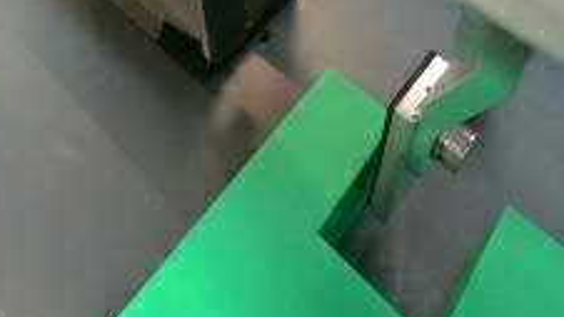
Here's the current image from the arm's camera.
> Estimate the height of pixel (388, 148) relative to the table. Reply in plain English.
Measured up from the table, pixel (388, 148) is at 3.7 cm.
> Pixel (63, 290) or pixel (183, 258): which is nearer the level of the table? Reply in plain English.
The one that's lower is pixel (63, 290).
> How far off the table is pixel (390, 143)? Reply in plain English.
Measured up from the table, pixel (390, 143) is at 3.9 cm.
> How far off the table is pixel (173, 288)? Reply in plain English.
Pixel (173, 288) is 3.0 cm above the table.
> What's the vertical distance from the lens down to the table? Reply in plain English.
The lens's height over the table is 13.4 cm.
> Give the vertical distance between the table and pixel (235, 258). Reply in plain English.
Relative to the table, the height of pixel (235, 258) is 3.0 cm.
